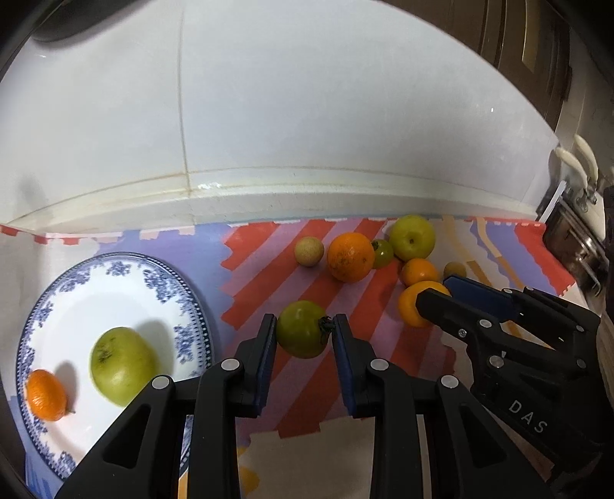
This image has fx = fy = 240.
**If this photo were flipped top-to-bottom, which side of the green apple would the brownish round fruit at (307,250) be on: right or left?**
right

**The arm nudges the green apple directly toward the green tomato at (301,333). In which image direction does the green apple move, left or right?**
right

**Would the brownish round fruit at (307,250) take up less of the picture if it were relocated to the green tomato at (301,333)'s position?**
no

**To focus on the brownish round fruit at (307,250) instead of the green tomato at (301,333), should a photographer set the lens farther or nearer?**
farther

